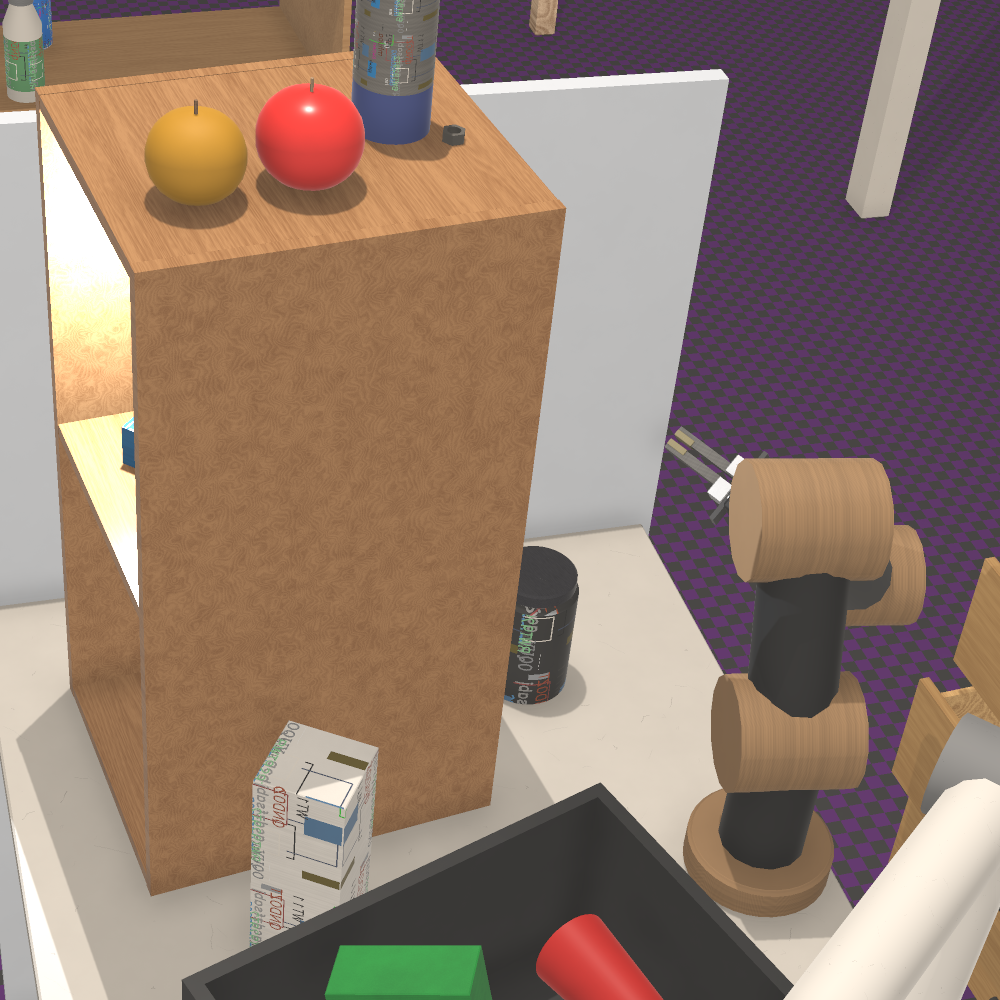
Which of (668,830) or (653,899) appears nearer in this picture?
(653,899)

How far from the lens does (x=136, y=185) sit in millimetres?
1415

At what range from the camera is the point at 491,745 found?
178.0 centimetres

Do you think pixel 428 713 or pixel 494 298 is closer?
pixel 494 298

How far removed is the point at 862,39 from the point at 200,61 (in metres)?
2.407

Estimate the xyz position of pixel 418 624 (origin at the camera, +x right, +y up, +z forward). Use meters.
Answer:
(-0.067, -0.102, 1.645)

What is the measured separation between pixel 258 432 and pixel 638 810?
23.40 inches

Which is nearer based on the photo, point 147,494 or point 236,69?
point 147,494

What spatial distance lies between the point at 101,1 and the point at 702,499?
203.0 cm

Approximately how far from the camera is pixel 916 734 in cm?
224.6

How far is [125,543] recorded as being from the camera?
158.2cm

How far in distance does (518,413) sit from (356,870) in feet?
1.315

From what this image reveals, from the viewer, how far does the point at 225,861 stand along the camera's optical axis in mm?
1727

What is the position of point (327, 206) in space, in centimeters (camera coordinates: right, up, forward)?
(-12.1, 20.6, 141.6)

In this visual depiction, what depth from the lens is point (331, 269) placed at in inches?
54.76

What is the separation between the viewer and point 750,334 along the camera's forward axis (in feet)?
11.954

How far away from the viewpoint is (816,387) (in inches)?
138.99
